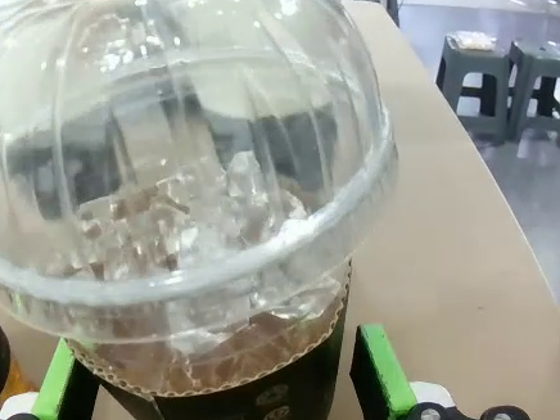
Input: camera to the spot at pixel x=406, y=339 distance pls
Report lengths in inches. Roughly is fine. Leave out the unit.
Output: 8
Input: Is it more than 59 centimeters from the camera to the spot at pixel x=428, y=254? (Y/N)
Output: N.
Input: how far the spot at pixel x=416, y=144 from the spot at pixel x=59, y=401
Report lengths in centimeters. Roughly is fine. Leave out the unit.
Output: 31
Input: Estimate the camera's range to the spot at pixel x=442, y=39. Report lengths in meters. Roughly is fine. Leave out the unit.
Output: 2.98
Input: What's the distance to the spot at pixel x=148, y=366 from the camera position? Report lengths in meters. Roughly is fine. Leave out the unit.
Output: 0.08
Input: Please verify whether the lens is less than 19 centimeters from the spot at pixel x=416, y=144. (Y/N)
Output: N.
